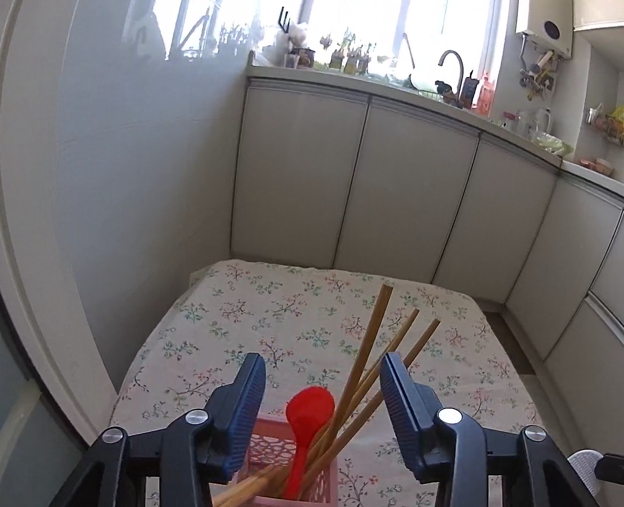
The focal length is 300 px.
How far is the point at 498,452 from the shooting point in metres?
0.06

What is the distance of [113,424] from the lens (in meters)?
0.23

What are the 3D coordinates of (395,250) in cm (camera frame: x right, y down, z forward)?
(30.6, -1.4, 107.4)

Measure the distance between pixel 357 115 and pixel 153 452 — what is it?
984mm

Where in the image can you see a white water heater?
(547,26)

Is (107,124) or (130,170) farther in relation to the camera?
(130,170)

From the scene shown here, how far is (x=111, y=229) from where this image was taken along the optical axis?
40.2cm

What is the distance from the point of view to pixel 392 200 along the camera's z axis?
1.00m

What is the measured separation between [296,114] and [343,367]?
79.9cm

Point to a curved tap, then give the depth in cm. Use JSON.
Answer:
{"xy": [461, 75], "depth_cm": 108.8}

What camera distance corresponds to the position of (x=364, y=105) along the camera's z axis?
0.87 metres

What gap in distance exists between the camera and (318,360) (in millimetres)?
410

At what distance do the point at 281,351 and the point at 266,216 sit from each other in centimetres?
71.7

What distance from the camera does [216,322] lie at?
1.440 ft

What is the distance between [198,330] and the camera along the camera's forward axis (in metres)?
0.41

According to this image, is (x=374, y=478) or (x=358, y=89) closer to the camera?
(x=374, y=478)

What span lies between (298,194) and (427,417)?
0.98 m

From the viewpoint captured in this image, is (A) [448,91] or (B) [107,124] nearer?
(B) [107,124]

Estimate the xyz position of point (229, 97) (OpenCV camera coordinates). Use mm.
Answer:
(-242, -461, 770)
